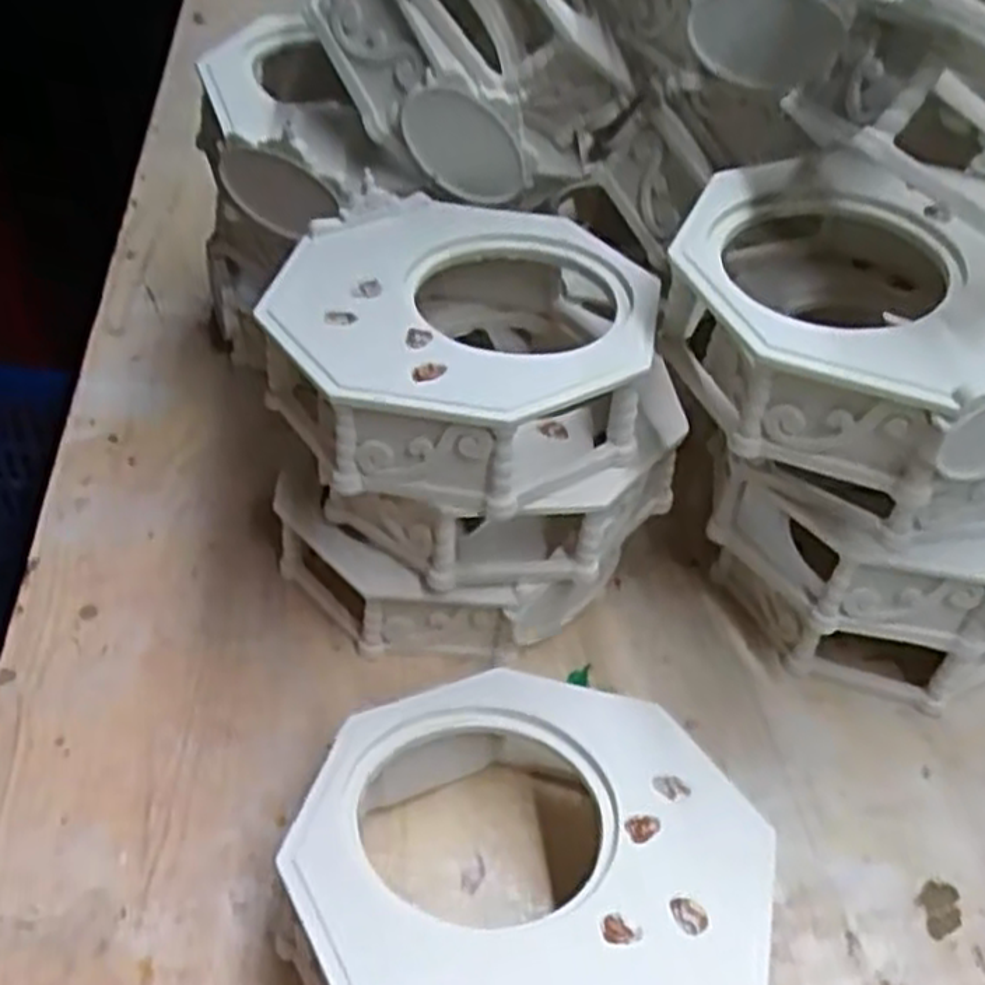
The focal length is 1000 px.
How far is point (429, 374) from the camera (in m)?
0.298
